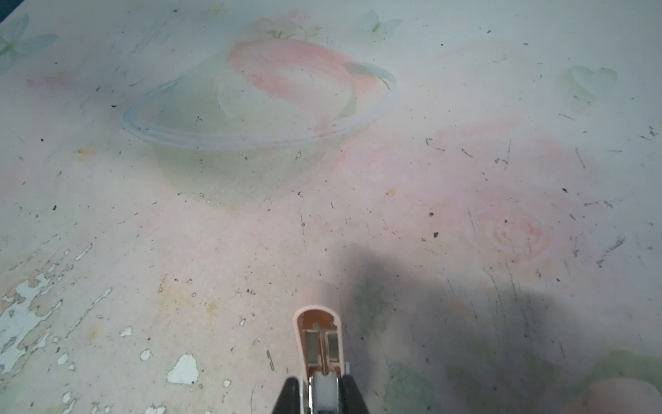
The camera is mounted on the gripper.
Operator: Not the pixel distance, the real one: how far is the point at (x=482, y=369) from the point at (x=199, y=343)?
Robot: Roughly 18.0 cm
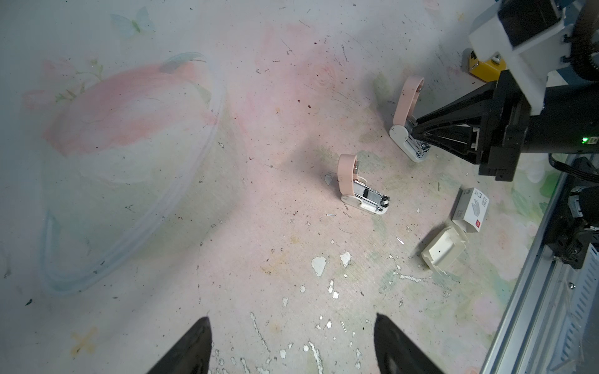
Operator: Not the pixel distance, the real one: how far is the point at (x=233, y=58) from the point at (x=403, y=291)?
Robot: Roughly 35.6 cm
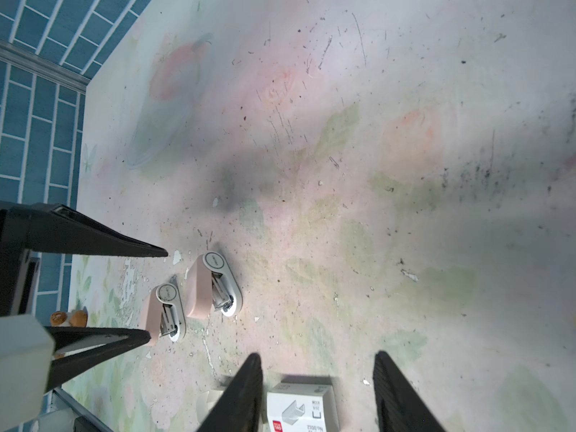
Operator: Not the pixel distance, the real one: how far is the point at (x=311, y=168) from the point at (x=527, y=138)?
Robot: Roughly 14.5 cm
